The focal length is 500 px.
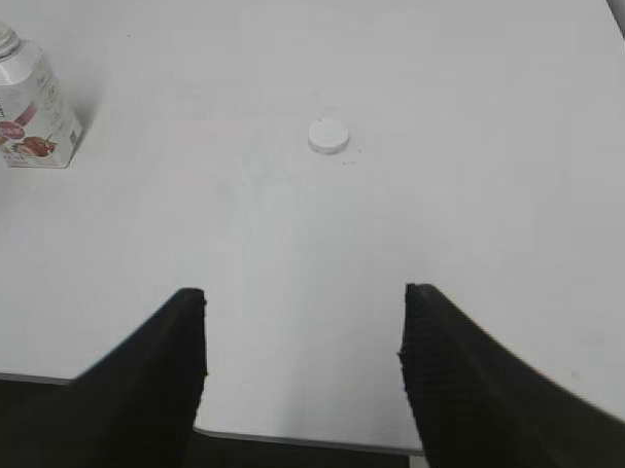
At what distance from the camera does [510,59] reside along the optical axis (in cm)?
54.0

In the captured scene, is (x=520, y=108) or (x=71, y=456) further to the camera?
(x=520, y=108)

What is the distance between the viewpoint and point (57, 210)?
426 mm

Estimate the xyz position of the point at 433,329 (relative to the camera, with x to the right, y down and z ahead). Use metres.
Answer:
(0.023, 0.018, 0.098)

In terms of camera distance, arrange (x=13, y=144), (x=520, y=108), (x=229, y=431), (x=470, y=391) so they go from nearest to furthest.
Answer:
(x=470, y=391), (x=229, y=431), (x=13, y=144), (x=520, y=108)

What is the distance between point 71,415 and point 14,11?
2.181 feet

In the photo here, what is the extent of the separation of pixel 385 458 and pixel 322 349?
0.260 ft

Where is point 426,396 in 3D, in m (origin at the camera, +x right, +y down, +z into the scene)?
(0.023, 0.033, 0.105)

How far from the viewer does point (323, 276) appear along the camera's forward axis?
15.48 inches

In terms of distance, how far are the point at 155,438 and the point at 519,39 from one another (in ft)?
1.947

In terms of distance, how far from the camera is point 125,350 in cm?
8.9

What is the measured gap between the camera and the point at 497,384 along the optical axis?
0.260 feet

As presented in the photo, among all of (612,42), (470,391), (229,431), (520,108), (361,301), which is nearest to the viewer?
(470,391)

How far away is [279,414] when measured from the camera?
1.104 feet

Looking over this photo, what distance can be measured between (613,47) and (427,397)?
59.1 cm

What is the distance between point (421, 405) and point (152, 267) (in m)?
0.323

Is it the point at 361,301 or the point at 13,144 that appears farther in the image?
the point at 13,144

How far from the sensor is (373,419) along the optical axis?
0.336m

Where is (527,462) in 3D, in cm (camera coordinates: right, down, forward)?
(2.6, 2.7, 6.2)

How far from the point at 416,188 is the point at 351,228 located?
73 millimetres

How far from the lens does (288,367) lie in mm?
353

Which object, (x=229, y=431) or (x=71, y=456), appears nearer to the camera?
(x=71, y=456)

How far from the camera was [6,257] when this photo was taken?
40.0cm
